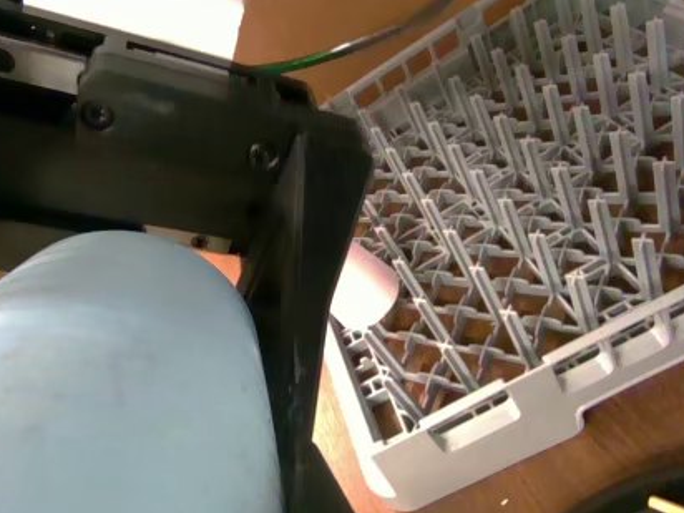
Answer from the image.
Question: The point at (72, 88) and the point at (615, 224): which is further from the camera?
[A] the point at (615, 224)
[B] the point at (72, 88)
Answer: A

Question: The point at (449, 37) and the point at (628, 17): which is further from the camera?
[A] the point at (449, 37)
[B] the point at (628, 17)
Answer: A

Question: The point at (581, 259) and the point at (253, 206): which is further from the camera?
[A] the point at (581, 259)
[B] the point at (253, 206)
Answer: A

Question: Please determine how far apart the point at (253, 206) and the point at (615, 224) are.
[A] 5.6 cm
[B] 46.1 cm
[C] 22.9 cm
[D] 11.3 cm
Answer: B

